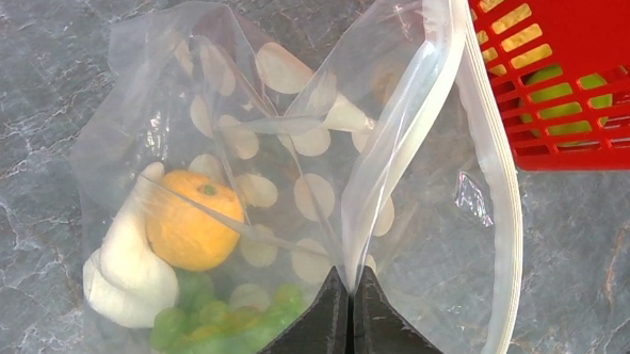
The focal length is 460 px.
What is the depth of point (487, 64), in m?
0.36
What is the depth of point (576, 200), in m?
0.45
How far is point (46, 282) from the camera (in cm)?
29.2
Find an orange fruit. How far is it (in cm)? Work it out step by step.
Position in the image: (192, 240)
Opposite edges: (148, 200), (236, 244)
Size in pixels = sqrt((236 - 148)^2 + (244 - 200)^2) = 98 px
True size ≈ 6.2 cm
Depth = focal length * true size / size in pixels = 460 * 6.2 / 98 = 29.1 cm
